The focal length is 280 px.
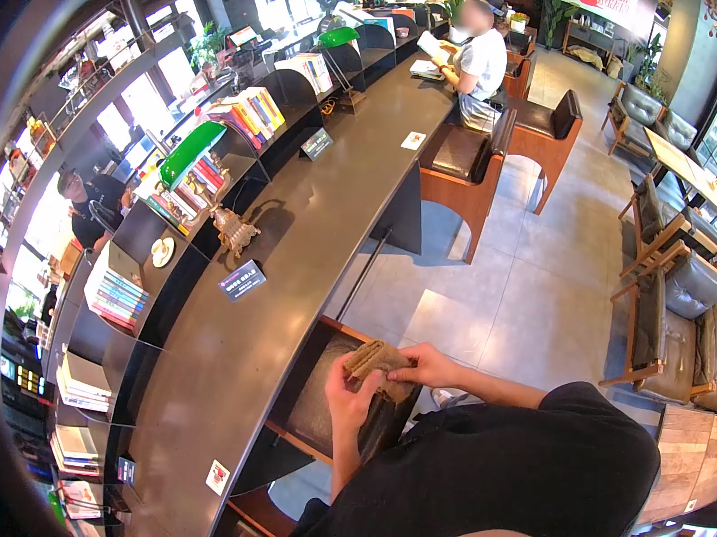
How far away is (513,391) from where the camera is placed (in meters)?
0.373

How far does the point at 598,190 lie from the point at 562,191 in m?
0.451

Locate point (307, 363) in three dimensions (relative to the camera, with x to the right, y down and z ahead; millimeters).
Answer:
(-180, 324, 898)

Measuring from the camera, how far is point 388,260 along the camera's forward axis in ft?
5.882

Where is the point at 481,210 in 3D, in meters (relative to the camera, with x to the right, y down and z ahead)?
(0.578, -0.279, 1.195)

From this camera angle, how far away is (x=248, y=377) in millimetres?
746

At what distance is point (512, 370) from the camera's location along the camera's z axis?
4.269 ft

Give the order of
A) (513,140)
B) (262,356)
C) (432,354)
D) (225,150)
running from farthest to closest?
(513,140)
(225,150)
(262,356)
(432,354)

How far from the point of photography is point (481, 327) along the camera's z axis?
1485 mm

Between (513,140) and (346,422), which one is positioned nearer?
(346,422)

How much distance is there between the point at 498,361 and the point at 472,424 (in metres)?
1.218

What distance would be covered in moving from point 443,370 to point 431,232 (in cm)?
146.3

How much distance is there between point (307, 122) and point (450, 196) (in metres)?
0.805

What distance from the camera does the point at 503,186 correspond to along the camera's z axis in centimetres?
188.8

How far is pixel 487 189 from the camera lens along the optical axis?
106.4 cm

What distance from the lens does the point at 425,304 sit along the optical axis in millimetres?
1635

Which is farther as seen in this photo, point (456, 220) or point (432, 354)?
point (456, 220)

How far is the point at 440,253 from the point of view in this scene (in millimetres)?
1768

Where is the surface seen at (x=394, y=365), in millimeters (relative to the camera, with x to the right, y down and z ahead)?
(55, 155, 420)

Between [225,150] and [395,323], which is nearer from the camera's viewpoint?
[225,150]

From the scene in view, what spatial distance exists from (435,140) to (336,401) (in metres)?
1.285

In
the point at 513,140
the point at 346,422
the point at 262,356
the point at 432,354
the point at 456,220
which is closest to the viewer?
the point at 346,422

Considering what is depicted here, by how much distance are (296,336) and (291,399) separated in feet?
0.845
